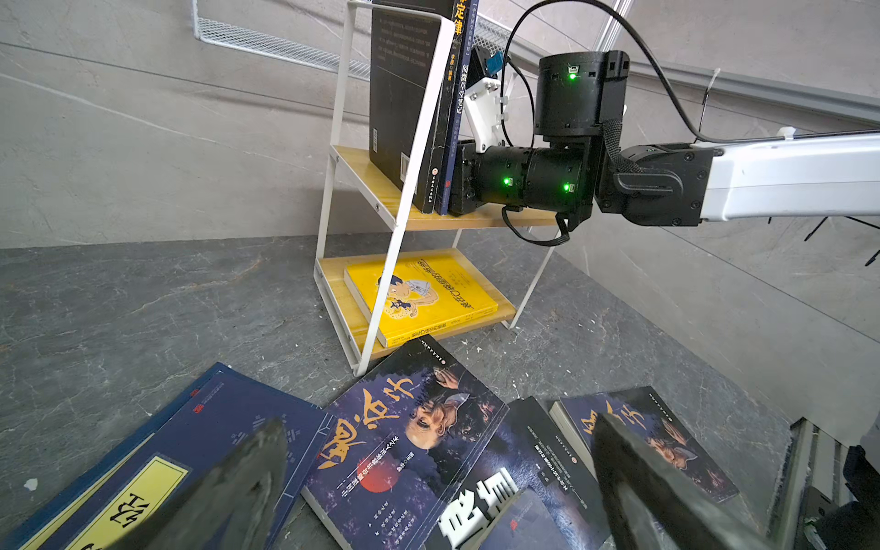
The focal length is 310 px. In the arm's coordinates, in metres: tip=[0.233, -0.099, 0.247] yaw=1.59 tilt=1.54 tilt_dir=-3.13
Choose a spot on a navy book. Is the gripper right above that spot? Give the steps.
Navy book: at (233, 404)
Going straight down, the gripper lands: below the picture
Offset right in the picture ≈ -0.151 m
Offset up in the picture ≈ 0.138 m
Picture right, in the arm's axes = (cos(yaw), sin(yaw)) = (cos(1.59), sin(1.59)) = (-0.019, 1.000)
Picture up, in the arm's axes = (-sin(yaw), cos(yaw)) = (-1.000, -0.019)
Move = offset right × picture right + offset up × picture up = -0.151 × (-0.019, 1.000) + 0.138 × (-1.000, -0.019) = (-0.135, -0.154) m
Goal = tip + move = (0.233, -0.099) + (-0.135, -0.154) = (0.098, -0.253) m
Length of the move = √((-0.135)² + (-0.154)²) = 0.205 m
Lined up (within 0.02 m)? 0.205 ≥ 0.02, so no
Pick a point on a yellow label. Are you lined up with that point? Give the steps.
Yellow label: at (148, 489)
Going straight down, the gripper lands: below the picture
Offset right in the picture ≈ -0.177 m
Offset up in the picture ≈ 0.068 m
Picture right, in the arm's axes = (cos(yaw), sin(yaw)) = (cos(1.59), sin(1.59)) = (-0.019, 1.000)
Picture up, in the arm's axes = (-sin(yaw), cos(yaw)) = (-1.000, -0.019)
Move = offset right × picture right + offset up × picture up = -0.177 × (-0.019, 1.000) + 0.068 × (-1.000, -0.019) = (-0.065, -0.178) m
Goal = tip + move = (0.233, -0.099) + (-0.065, -0.178) = (0.168, -0.277) m
Length of the move = √((-0.065)² + (-0.178)²) = 0.189 m
Lined up (within 0.02 m)? 0.189 ≥ 0.02, so no
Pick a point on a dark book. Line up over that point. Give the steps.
Dark book: at (420, 417)
Going straight down, the gripper lands: below the picture
Offset right in the picture ≈ 0.031 m
Offset up in the picture ≈ 0.159 m
Picture right, in the arm's axes = (cos(yaw), sin(yaw)) = (cos(1.59), sin(1.59)) = (-0.019, 1.000)
Picture up, in the arm's axes = (-sin(yaw), cos(yaw)) = (-1.000, -0.019)
Move = offset right × picture right + offset up × picture up = 0.031 × (-0.019, 1.000) + 0.159 × (-1.000, -0.019) = (-0.160, 0.028) m
Goal = tip + move = (0.233, -0.099) + (-0.160, 0.028) = (0.073, -0.071) m
Length of the move = √((-0.160)² + 0.028²) = 0.162 m
Lined up already (within 0.02 m)? 0.162 ≥ 0.02, so no
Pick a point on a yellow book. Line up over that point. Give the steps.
Yellow book: at (435, 299)
Going straight down, the gripper lands: below the picture
Offset right in the picture ≈ 0.039 m
Offset up in the picture ≈ 0.330 m
Picture right, in the arm's axes = (cos(yaw), sin(yaw)) = (cos(1.59), sin(1.59)) = (-0.019, 1.000)
Picture up, in the arm's axes = (-sin(yaw), cos(yaw)) = (-1.000, -0.019)
Move = offset right × picture right + offset up × picture up = 0.039 × (-0.019, 1.000) + 0.330 × (-1.000, -0.019) = (-0.331, 0.033) m
Goal = tip + move = (0.233, -0.099) + (-0.331, 0.033) = (-0.098, -0.066) m
Length of the move = √((-0.331)² + 0.033²) = 0.333 m
Lined up already (within 0.02 m)? 0.333 ≥ 0.02, so no
